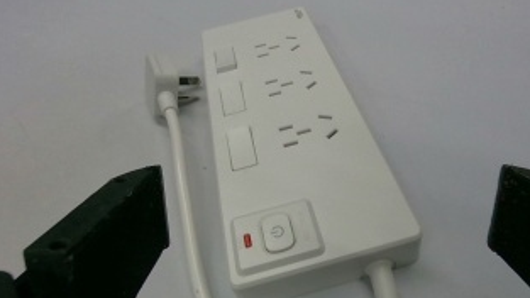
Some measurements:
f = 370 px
If a vertical crop line were drawn between the plug and the white power strip, which side, left or right, should you keep to retain the white power strip?
A: right
B: left
-> A
Pushing the plug in a straight line until it touches the white power strip: which way does the plug travel in the camera's view, right or left?
A: right
B: left
-> A
Of the plug and the white power strip, is the white power strip the one that isn't nearer the camera?
A: no
B: yes
-> A
After mirroring the image left-to-right, which would appear higher, the white power strip or the plug?
A: the plug
B: the white power strip
-> A
